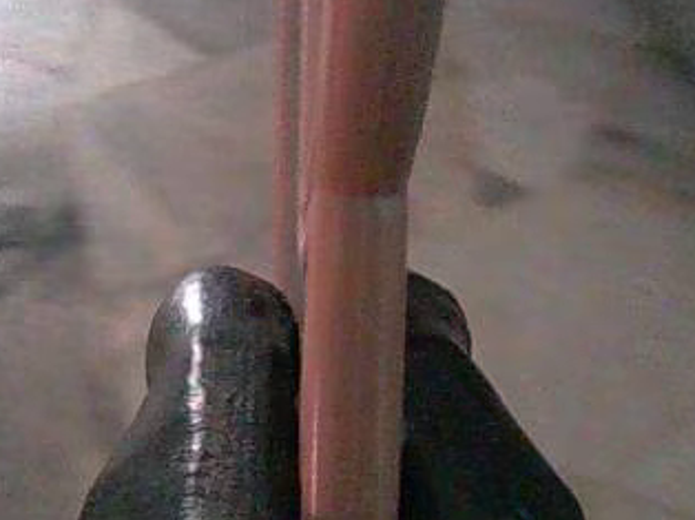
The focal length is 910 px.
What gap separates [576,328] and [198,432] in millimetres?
830

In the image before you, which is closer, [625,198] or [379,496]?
[379,496]

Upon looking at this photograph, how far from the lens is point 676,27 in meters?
0.989

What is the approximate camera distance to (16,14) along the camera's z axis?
102.9 centimetres

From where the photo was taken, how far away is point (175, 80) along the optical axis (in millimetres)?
983

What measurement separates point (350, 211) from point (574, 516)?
27 millimetres

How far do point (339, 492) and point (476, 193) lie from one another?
881 mm

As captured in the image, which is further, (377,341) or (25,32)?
(25,32)

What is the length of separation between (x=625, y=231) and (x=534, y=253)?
9.8 cm

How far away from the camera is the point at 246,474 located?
6.1 cm

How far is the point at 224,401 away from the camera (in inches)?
2.62

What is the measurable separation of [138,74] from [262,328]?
963 millimetres

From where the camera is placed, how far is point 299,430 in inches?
2.43

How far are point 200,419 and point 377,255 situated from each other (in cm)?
1.8

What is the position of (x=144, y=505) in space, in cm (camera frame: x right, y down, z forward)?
(-1.4, 1.7, 6.1)

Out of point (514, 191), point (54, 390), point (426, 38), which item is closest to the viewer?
point (426, 38)

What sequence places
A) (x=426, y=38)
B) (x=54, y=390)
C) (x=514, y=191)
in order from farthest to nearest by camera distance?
1. (x=514, y=191)
2. (x=54, y=390)
3. (x=426, y=38)

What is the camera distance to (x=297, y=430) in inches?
2.61

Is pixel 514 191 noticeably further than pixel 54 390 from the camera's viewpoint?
Yes

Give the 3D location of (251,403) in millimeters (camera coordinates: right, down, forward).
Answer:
(-7, 11, 67)

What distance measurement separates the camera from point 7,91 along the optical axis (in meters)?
0.956

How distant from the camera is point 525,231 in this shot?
0.907 m

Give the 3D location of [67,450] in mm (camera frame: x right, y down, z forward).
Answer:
(-242, 165, 751)
